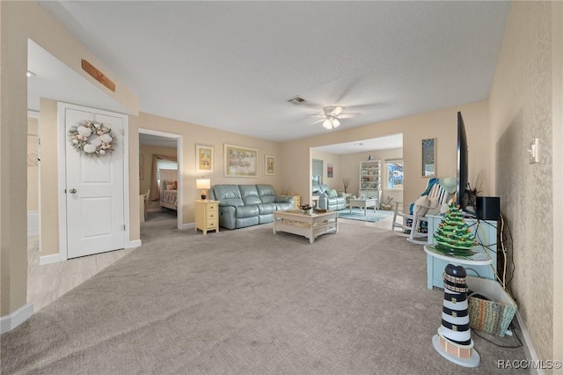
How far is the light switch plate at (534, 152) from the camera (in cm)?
115.9
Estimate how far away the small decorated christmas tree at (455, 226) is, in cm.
143.6
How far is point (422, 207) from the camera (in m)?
3.55
